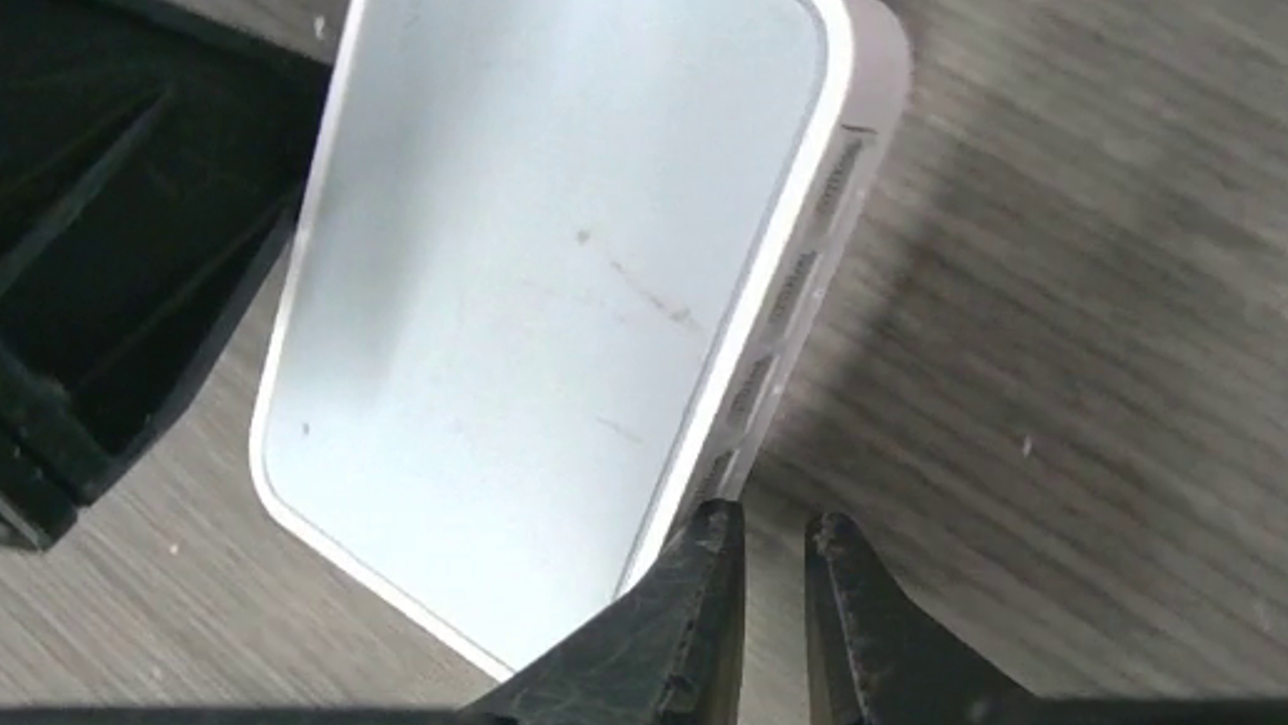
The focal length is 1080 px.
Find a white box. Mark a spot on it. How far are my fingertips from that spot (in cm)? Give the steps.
Where the fingertips would meet: pixel (769, 538), depth ≈ 14.9 cm
White box: pixel (616, 95), depth ≈ 12.7 cm
Forward = object depth - fingertip depth = 12.7 - 14.9 = -2.2 cm
Right of the fingertips ≈ -1.8 cm
Down from the fingertips ≈ -5.5 cm
Total distance = √(forward² + right² + down²) = √((-2.2)² + (-1.8)² + (-5.5)²) = 6.2 cm
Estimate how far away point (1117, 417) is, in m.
0.133
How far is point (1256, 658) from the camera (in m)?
0.131
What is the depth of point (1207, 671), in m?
0.134
